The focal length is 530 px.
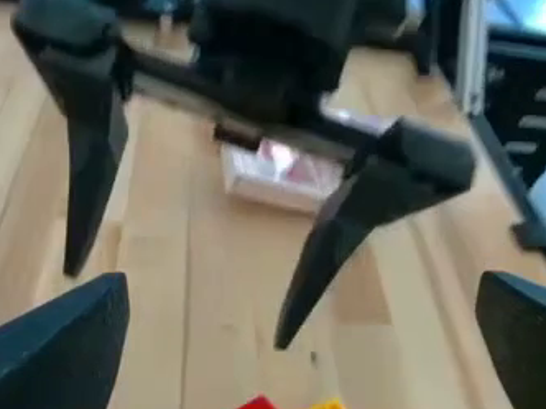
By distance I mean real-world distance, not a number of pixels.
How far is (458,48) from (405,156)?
17.39 inches

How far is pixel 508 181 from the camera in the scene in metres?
0.477

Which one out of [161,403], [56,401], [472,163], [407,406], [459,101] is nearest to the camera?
[56,401]

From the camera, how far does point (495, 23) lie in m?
0.658

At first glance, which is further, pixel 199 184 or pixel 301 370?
pixel 199 184

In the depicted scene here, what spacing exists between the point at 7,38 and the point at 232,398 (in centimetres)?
40.1

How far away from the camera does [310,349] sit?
31.8cm

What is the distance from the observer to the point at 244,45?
0.645 ft

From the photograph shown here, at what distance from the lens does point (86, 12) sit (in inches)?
7.54

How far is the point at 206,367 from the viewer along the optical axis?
29.8 cm

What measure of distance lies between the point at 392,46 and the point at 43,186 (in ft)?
1.381

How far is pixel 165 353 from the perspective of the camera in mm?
299

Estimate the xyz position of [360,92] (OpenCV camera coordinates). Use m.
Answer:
(0.088, -0.113, 0.539)

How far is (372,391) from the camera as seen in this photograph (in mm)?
306

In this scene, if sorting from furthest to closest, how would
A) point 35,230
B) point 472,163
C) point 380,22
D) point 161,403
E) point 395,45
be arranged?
point 395,45 → point 35,230 → point 161,403 → point 472,163 → point 380,22

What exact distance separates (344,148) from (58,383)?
0.536 ft

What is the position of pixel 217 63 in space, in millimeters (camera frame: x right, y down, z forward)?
(-21, -54, 203)

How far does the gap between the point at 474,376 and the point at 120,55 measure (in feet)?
0.894

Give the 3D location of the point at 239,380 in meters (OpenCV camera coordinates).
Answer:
(-0.019, 0.098, 0.296)

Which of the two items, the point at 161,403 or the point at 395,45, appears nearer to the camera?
the point at 161,403

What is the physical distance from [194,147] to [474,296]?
0.784 ft

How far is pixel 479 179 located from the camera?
0.472m
